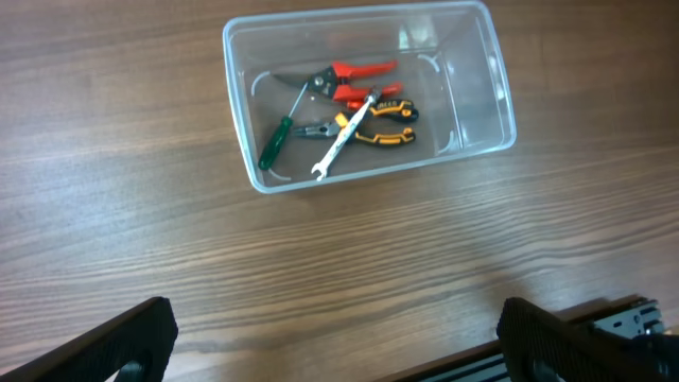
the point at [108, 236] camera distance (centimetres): 39.7
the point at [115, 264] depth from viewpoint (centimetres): 39.7
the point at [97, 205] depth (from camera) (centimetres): 39.8
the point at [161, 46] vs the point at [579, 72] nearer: point at [161, 46]
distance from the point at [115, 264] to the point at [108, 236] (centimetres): 3.4
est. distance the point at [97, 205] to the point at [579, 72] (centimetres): 72.4
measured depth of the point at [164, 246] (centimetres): 40.9
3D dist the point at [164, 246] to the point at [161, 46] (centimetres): 24.9
